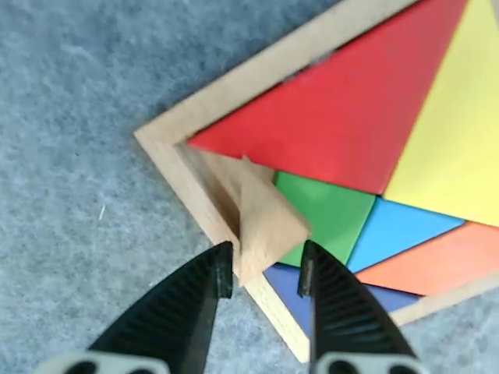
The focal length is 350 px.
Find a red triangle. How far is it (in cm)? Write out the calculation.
Location: (333, 125)
Edges: (322, 62), (389, 175)
Apparent size = √((389 - 322)² + (175 - 62)²) = 131 px
True size ≈ 4.3 cm
Depth = focal length · true size / apparent size = 350 · 4.3 / 131 = 11.5 cm
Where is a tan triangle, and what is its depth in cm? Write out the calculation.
Location: (273, 226)
Edges: (240, 222), (306, 222)
Apparent size = 306 - 240 = 66 px
True size ≈ 2.3 cm
Depth = focal length · true size / apparent size = 350 · 2.3 / 66 = 12.2 cm
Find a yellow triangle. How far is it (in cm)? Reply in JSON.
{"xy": [446, 173], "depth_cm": 11.8}
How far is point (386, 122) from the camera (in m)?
0.111
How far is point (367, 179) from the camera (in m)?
0.118
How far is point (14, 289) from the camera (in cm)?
14.8
